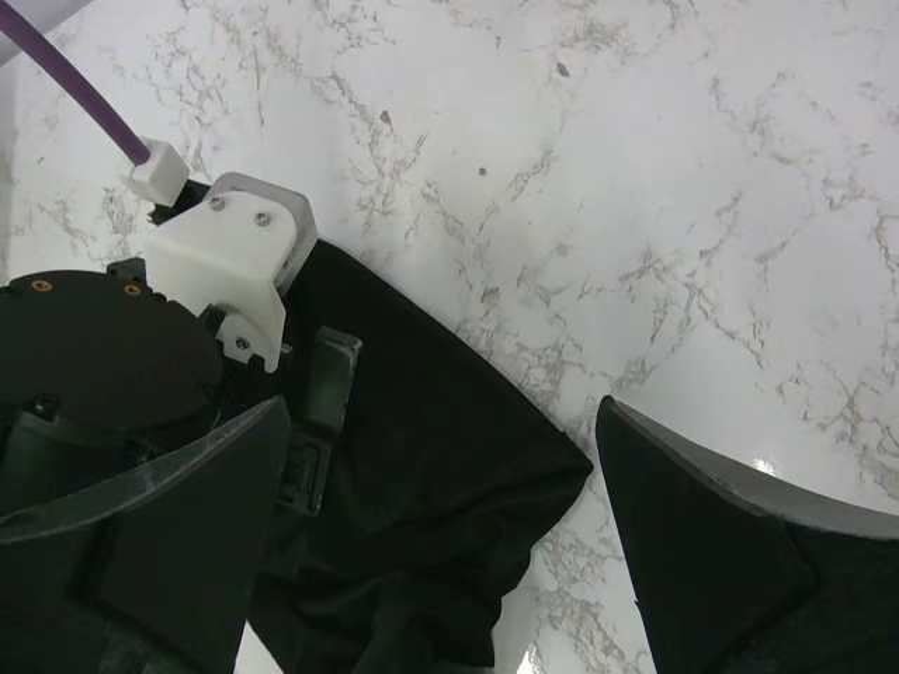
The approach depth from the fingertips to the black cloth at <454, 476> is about 2.5 in.
